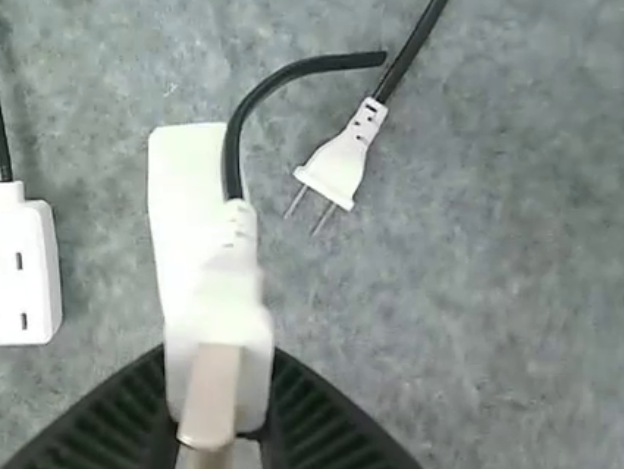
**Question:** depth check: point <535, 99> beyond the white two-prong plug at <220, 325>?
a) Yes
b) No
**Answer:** a)

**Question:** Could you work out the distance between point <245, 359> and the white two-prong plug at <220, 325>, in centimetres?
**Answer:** 0.8 cm

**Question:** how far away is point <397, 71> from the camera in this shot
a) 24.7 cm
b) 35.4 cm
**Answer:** a)

